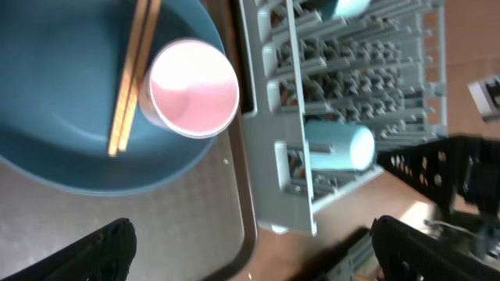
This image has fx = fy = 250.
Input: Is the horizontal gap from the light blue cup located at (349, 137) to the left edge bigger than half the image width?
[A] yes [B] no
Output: [A] yes
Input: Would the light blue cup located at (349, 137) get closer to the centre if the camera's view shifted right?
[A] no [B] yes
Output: [B] yes
